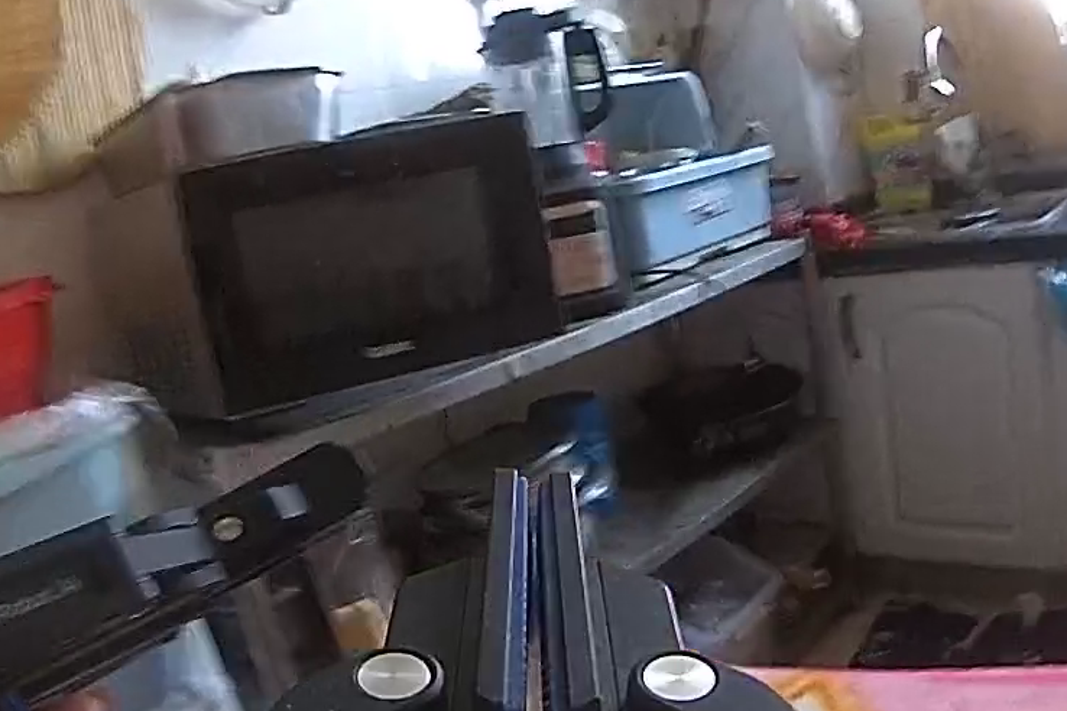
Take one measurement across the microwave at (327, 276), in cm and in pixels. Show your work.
Real span ≈ 25.2 cm
Edges: (297, 146), (354, 387)
Span in the image = √((354 − 297)² + (387 − 146)²) = 248 px
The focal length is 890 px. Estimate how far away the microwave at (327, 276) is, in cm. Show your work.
Distance = focal length × real span / span in the image = 890 × 25.2 / 248 = 90.4 cm
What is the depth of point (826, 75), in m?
1.89
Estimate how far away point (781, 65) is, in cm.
183.2
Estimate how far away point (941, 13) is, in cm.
177.8
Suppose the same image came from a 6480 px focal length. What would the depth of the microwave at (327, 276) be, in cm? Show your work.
Distance = focal length × real span / span in the image = 6480 × 25.2 / 248 = 658.5 cm
